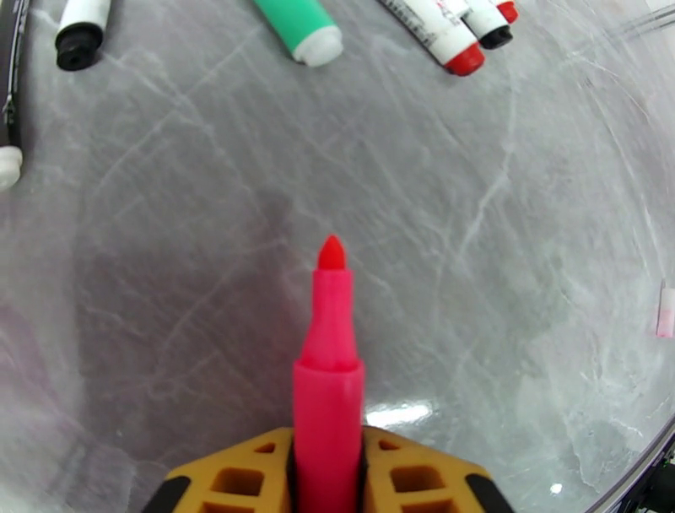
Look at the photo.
**How far are the fingers' ends from the pink-red pen?
[A] 24 millimetres [B] 35 millimetres**
B

